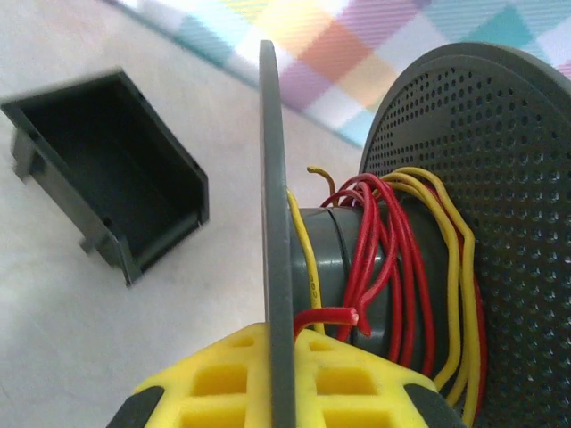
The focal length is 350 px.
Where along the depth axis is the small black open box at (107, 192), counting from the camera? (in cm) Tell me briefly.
37.8 centimetres.
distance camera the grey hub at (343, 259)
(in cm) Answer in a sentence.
Its depth is about 12.3 centimetres.
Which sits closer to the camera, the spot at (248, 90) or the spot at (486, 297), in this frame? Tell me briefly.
The spot at (486, 297), by the look of it.
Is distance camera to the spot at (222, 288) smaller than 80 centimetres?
Yes.
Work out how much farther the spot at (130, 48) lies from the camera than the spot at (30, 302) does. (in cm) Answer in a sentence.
The spot at (130, 48) sits 16.7 centimetres further back.
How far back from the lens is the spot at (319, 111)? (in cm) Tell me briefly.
Looks like 68.1 centimetres.
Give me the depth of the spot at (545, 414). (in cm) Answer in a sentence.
The spot at (545, 414) sits about 9.2 centimetres away.
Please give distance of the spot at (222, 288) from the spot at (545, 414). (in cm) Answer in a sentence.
I'd say 36.6 centimetres.
